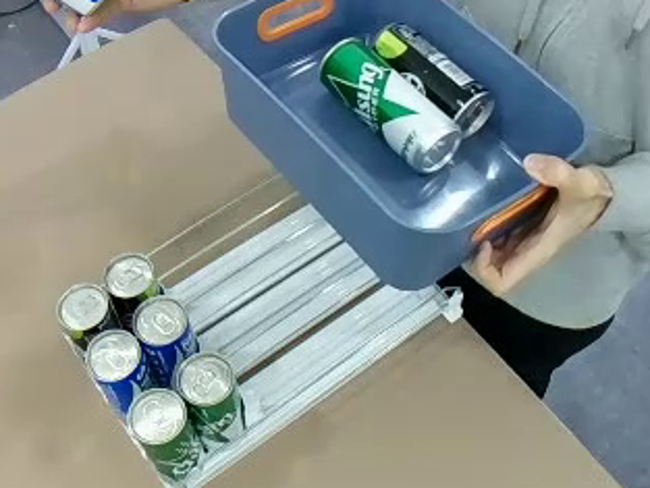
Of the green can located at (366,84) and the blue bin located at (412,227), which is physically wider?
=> blue bin
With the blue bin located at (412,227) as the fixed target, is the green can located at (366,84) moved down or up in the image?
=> down
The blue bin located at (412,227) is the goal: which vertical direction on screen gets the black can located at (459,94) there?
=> down
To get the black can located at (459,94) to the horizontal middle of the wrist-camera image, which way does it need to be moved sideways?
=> left
